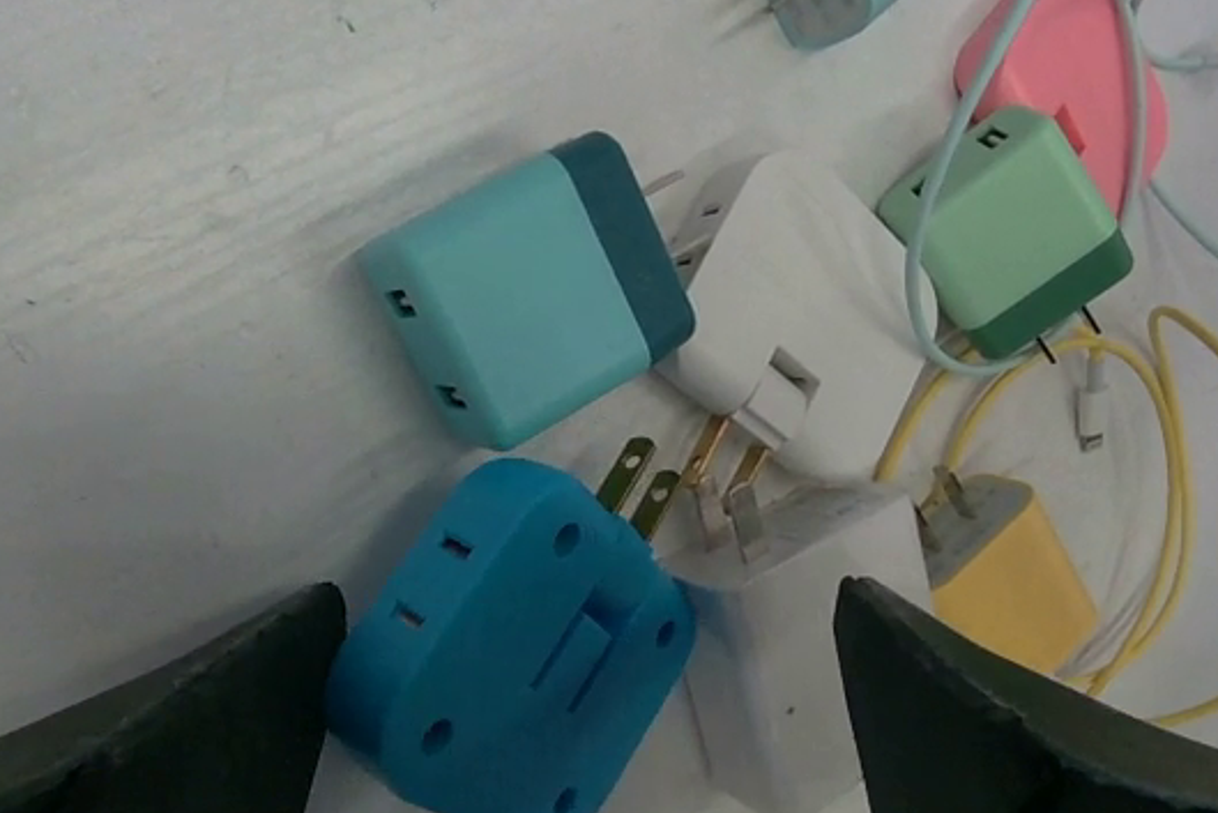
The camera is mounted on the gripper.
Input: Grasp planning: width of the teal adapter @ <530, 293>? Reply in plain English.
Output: Edge to edge, the teal adapter @ <530, 293> spans 1.9in.
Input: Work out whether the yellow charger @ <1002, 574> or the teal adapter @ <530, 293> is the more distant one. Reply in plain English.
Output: Out of the yellow charger @ <1002, 574> and the teal adapter @ <530, 293>, the one further from the camera is the yellow charger.
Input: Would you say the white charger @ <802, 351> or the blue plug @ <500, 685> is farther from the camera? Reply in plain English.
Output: Between the white charger @ <802, 351> and the blue plug @ <500, 685>, the greater distance from the camera belongs to the white charger.
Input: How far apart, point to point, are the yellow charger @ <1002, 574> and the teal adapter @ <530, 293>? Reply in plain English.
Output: Straight-line distance, the yellow charger @ <1002, 574> to the teal adapter @ <530, 293>: 5.3in.
